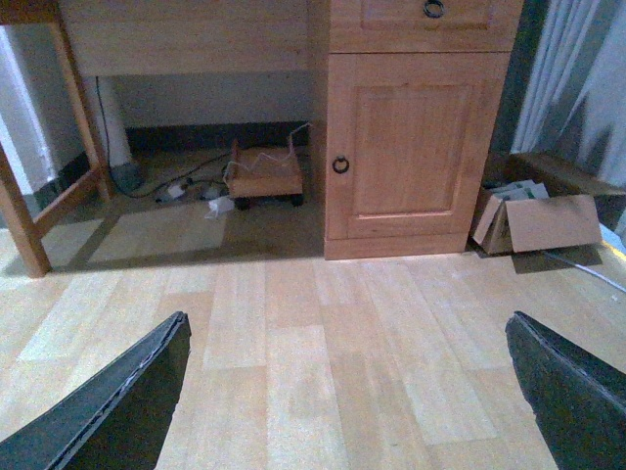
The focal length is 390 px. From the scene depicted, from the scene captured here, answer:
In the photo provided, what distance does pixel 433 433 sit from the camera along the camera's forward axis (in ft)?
2.148

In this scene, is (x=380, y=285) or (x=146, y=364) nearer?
(x=146, y=364)

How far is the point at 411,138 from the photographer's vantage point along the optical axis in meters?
0.936

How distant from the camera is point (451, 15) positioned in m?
0.815

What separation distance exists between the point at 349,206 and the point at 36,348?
2.550ft

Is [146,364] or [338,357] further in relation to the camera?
[338,357]

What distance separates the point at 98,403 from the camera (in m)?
0.068

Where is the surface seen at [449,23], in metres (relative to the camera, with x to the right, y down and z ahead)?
(0.289, -0.461, 0.822)

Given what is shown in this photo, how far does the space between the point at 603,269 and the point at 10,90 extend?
1.743 m

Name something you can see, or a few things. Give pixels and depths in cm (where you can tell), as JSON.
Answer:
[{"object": "cupboard door", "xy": [416, 147], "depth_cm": 94.8}, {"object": "cardboard box", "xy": [539, 224]}]

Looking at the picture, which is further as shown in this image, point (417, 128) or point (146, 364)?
point (417, 128)

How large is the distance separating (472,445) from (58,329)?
0.883 metres

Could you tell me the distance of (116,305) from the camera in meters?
0.939

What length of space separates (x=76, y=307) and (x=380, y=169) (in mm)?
812

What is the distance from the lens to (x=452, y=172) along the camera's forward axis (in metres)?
0.988

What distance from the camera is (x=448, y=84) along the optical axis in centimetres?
88.2

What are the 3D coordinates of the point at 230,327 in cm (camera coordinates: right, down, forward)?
(-18.6, 19.7, 87.0)

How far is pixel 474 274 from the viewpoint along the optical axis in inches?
39.79
